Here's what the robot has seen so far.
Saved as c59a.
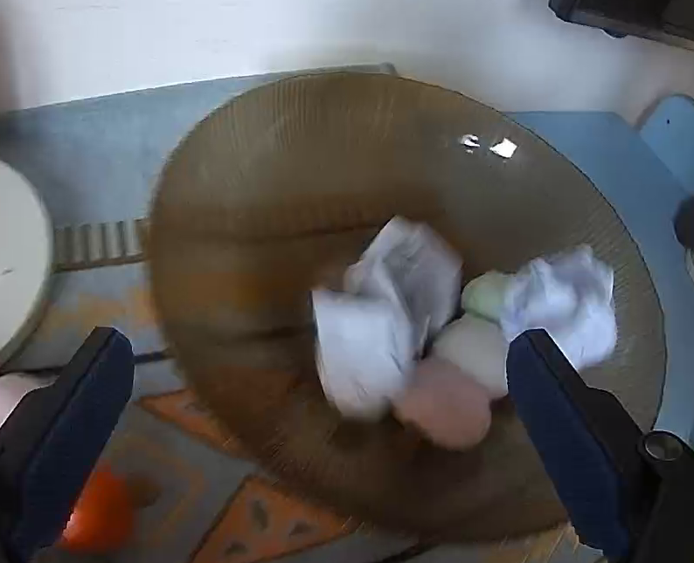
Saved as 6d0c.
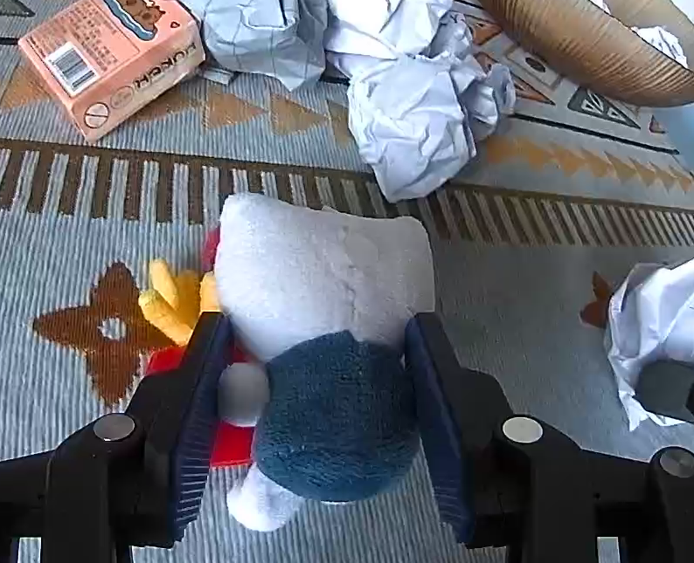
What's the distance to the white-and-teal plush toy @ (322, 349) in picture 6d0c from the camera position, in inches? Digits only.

4.5

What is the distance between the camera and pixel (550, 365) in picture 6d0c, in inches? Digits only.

7.4

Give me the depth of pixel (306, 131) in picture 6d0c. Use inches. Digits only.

8.0

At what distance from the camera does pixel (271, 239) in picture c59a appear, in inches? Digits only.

11.2

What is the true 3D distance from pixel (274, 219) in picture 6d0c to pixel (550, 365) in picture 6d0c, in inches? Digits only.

4.7

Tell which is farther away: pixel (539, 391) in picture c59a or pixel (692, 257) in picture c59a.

pixel (692, 257) in picture c59a

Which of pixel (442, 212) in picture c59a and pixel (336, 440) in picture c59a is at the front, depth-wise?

pixel (336, 440) in picture c59a

